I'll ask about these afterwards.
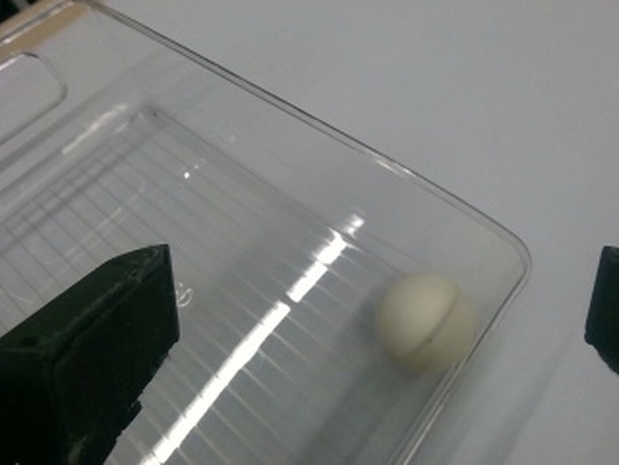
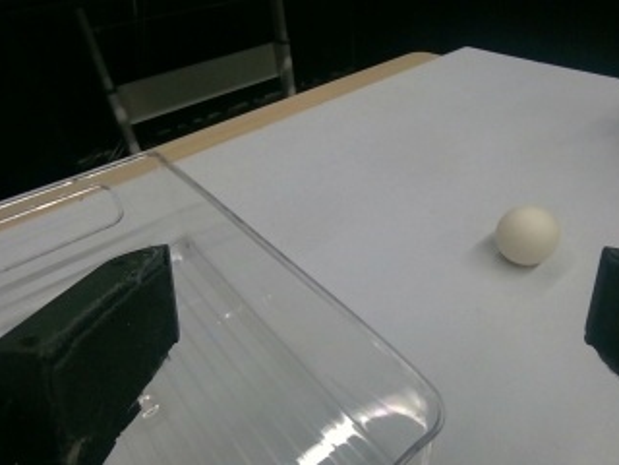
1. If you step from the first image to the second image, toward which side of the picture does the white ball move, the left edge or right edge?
right edge
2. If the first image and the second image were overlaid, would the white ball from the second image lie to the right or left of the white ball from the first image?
right
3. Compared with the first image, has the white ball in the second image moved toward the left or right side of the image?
right
